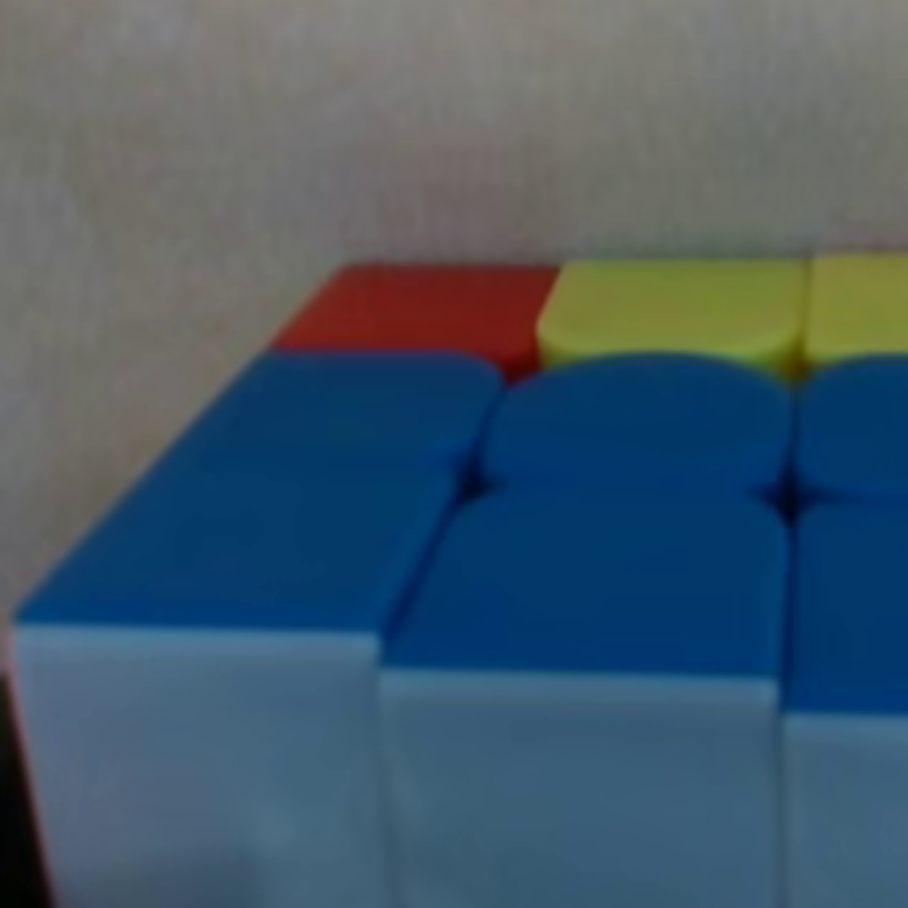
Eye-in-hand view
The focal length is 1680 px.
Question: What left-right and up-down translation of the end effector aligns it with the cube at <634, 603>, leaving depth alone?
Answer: It needs 0.007 m left and 0.026 m up.

